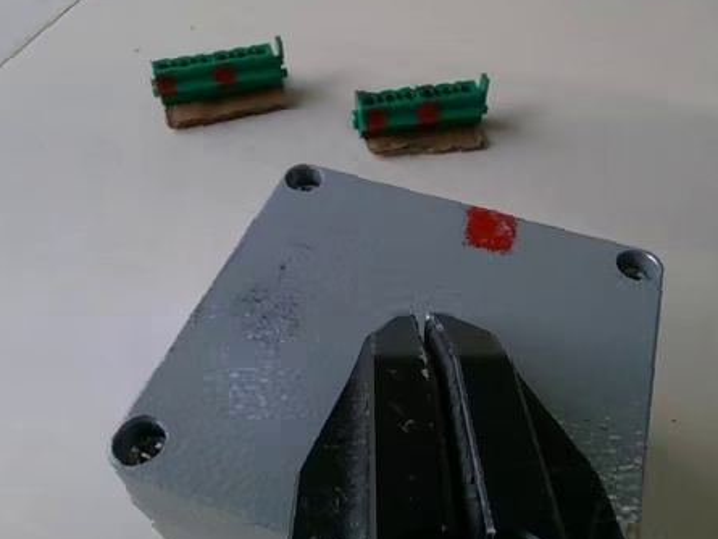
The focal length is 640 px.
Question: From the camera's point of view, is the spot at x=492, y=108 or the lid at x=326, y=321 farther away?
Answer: the spot at x=492, y=108

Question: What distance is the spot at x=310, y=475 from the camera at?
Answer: 6.6 cm

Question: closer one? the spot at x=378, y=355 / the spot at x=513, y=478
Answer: the spot at x=513, y=478

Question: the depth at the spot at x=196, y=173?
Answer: 20.5 cm

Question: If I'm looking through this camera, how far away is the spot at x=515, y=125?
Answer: 22.9 cm

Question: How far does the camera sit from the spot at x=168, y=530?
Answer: 10.6 cm

